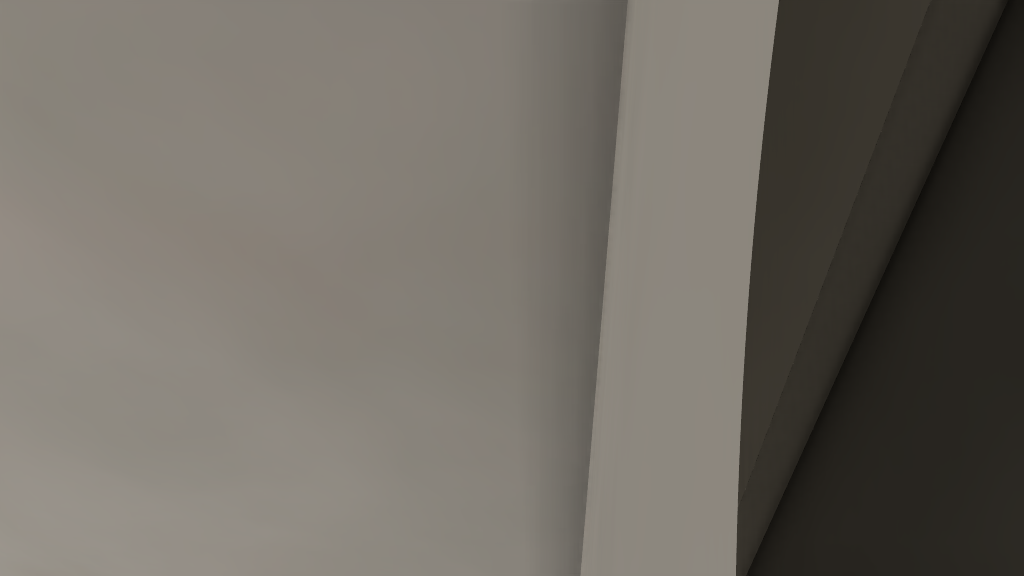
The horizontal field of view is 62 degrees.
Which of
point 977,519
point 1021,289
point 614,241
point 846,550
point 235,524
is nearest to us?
point 614,241

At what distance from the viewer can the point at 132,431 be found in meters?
0.528

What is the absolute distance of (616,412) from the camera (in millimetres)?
101

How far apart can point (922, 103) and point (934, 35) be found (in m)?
0.032

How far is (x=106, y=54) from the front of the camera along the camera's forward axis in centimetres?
30.9

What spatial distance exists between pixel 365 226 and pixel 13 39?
14.4cm

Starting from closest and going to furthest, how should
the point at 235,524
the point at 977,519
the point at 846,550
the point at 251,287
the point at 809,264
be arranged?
the point at 977,519 < the point at 809,264 < the point at 251,287 < the point at 846,550 < the point at 235,524

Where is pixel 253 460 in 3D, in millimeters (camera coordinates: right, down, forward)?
(-163, 109, 539)

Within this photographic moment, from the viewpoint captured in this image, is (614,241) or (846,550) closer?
(614,241)

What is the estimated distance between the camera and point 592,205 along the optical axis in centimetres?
33.7

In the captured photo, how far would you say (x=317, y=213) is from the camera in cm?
35.9

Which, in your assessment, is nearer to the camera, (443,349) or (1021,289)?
(1021,289)

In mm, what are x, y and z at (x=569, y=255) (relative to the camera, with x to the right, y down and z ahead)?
(24, -14, 361)

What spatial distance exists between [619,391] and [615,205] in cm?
12.9

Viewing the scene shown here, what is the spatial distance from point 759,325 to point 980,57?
13.7cm

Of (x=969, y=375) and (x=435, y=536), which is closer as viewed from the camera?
(x=969, y=375)

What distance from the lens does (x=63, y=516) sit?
64.6cm

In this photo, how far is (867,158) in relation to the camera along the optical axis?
304 mm

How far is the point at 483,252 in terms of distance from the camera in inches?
14.39

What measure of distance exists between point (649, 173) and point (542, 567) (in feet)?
1.922

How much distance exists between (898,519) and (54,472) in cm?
52.9

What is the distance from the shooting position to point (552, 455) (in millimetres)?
490

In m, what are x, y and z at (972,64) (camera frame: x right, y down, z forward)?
(0.182, -0.088, 0.337)
